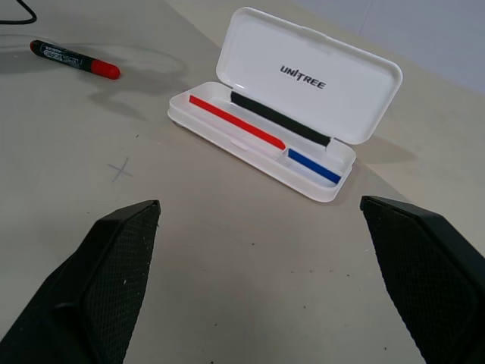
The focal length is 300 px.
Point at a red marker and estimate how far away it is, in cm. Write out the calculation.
Location: (48, 51)
Endpoints: (30, 45), (120, 74)
Apparent size = √((120 - 30)² + (74 - 45)²) = 95 px
True size ≈ 12.1 cm
Depth = focal length · true size / apparent size = 300 · 12.1 / 95 = 38.2 cm
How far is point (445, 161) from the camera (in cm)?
36.2
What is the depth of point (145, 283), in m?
0.09
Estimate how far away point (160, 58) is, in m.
0.45
